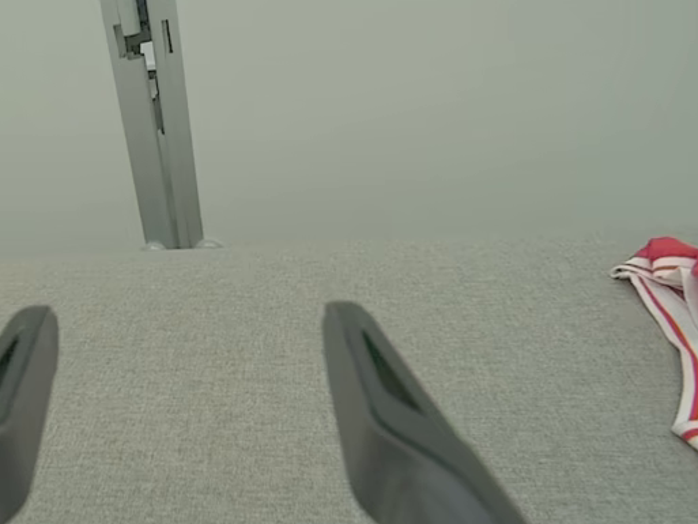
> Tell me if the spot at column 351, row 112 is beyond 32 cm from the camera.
yes
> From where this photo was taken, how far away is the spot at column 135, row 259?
49.6 cm or so.
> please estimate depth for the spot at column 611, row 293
The camera is 43.8 cm from the spot at column 611, row 293.
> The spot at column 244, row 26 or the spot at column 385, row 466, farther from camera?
The spot at column 244, row 26.
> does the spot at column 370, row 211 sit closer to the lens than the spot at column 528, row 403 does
no
